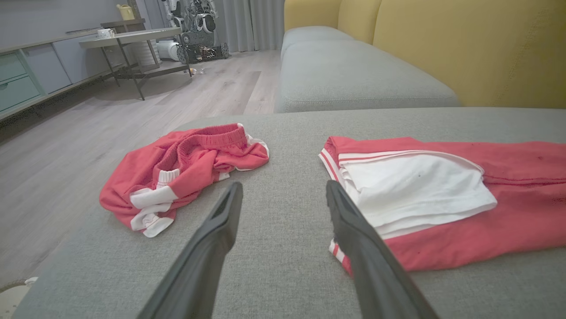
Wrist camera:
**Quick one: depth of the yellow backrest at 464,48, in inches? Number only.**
25.9

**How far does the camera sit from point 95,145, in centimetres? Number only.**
118.3

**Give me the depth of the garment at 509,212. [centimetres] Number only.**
20.0

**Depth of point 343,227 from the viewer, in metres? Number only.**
0.084

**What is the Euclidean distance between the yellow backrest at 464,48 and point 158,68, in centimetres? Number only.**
311.2

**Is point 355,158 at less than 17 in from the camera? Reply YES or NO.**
YES

